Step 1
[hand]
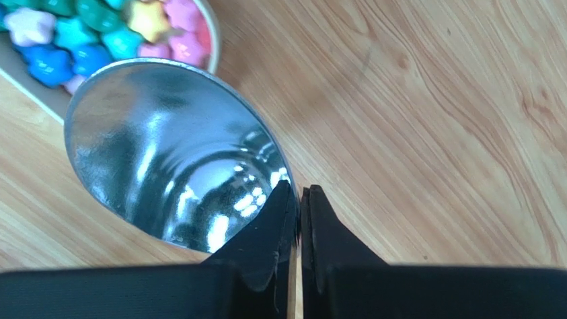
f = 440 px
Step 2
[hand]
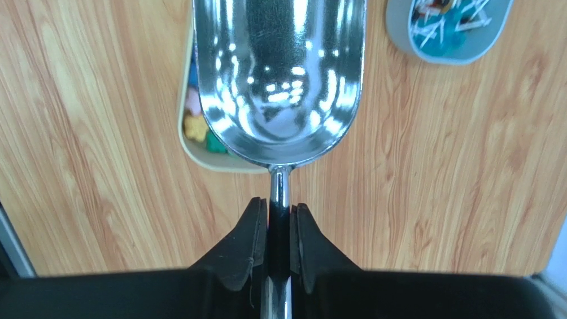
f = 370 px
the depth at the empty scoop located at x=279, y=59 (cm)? 12.1 centimeters.
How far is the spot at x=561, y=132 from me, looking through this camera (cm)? 48.1 centimeters.
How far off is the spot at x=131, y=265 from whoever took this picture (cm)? 36.0 centimeters.
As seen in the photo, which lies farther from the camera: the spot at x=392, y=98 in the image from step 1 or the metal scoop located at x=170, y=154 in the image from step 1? The spot at x=392, y=98 in the image from step 1.
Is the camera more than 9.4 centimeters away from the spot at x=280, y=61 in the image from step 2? Yes.
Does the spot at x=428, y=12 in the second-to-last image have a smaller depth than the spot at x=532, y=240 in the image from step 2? Yes.
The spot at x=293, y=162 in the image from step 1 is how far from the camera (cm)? 30.5 centimeters.
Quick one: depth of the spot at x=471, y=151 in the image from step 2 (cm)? 44.2 centimeters.
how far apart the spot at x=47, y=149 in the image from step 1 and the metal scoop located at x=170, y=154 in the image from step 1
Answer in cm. 17.8 centimeters.
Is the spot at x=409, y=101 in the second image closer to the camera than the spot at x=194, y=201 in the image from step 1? No.
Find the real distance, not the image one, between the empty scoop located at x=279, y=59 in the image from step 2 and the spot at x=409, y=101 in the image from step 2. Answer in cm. 29.4 centimeters.
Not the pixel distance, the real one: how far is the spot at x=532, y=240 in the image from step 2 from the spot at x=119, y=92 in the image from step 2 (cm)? 62.4 centimeters.
